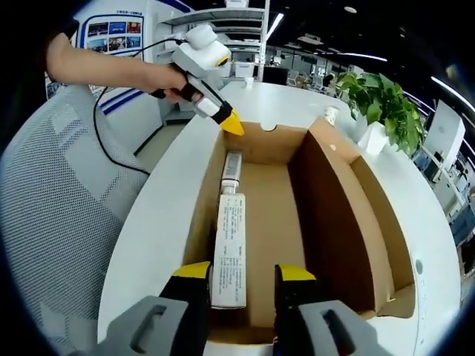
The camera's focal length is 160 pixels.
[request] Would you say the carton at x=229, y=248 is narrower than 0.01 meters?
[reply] No
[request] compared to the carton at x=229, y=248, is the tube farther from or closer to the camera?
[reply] Farther
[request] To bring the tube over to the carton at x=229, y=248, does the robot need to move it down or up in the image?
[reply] Down
